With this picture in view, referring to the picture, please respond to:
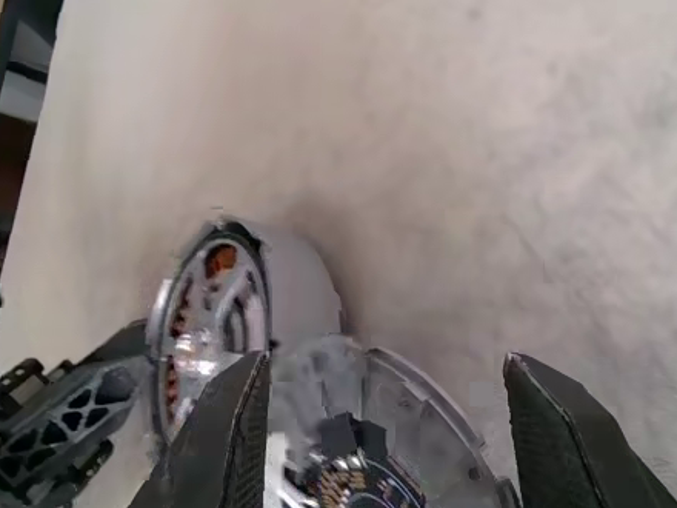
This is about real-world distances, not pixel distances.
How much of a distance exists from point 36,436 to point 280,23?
0.621ft

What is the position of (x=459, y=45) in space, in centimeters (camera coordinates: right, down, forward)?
(3.4, -5.8, 17.2)

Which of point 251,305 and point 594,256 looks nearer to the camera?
point 594,256

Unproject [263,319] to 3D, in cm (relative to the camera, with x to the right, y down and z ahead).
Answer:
(-2.0, 1.7, 15.9)

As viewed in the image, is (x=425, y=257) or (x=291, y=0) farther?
(x=291, y=0)

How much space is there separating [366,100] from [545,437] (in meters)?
0.140

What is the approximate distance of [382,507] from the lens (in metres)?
0.128

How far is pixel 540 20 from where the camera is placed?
0.152 m

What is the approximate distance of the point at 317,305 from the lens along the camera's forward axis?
171mm

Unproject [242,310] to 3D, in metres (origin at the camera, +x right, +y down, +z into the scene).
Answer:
(-0.027, 0.016, 0.168)

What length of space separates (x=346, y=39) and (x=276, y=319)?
0.110 m

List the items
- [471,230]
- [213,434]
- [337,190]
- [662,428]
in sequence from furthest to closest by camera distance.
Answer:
[337,190], [471,230], [662,428], [213,434]

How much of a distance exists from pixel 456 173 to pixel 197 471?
116 millimetres

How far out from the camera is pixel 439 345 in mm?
153

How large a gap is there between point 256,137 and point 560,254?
0.491ft

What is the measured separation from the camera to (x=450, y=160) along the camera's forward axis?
0.542 ft

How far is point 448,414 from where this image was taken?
0.378ft

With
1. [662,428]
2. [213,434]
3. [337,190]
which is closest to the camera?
[213,434]

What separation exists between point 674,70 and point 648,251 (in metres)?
0.036

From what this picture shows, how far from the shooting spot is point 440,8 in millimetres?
181

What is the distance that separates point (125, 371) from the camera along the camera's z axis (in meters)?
0.225

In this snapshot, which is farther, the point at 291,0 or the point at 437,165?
the point at 291,0

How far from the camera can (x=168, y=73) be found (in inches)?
13.33
